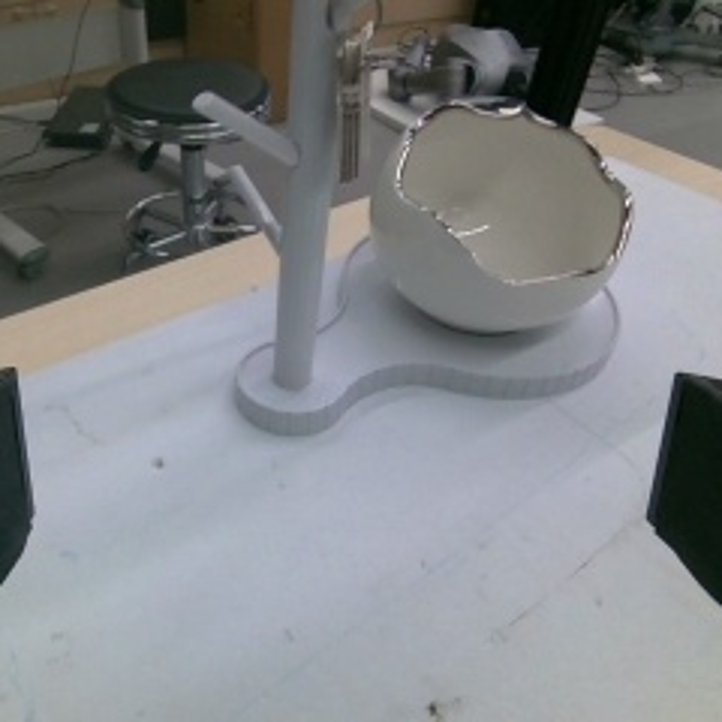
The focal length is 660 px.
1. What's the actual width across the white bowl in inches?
Roughly 4.9 inches
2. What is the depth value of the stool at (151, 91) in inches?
Roughly 47.6 inches
